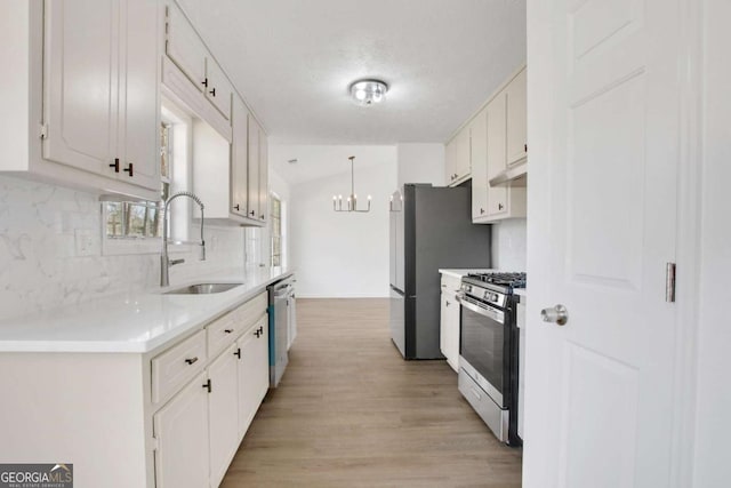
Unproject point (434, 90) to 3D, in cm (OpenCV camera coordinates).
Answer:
(56, -124, 275)

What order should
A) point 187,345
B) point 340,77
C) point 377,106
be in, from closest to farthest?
point 187,345 → point 340,77 → point 377,106

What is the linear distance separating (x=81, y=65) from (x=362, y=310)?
5.48 meters

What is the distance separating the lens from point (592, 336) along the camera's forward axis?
0.98 meters

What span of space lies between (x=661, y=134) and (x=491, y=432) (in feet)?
6.57

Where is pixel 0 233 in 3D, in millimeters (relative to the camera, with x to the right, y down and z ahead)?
(-1224, -34, 1143)

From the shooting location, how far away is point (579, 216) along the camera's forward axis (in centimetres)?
105

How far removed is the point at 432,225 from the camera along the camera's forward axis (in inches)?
137

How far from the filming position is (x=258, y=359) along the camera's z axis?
2.26 meters

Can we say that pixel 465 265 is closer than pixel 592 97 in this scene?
No

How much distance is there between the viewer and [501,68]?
2398mm

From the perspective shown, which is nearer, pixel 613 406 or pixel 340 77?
pixel 613 406

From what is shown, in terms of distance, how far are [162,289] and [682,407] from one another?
224cm

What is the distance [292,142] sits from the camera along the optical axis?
4102 mm

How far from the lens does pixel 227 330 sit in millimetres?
1660

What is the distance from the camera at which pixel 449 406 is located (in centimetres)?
252

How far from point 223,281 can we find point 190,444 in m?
1.33

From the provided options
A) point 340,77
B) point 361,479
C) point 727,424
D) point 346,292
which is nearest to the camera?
point 727,424

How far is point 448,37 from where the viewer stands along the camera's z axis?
2033 millimetres

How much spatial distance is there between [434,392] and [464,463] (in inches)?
34.8

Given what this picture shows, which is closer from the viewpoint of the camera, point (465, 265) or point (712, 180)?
point (712, 180)

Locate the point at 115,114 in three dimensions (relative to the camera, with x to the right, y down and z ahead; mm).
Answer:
(-951, -492, 1298)

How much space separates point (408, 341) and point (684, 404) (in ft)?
9.32
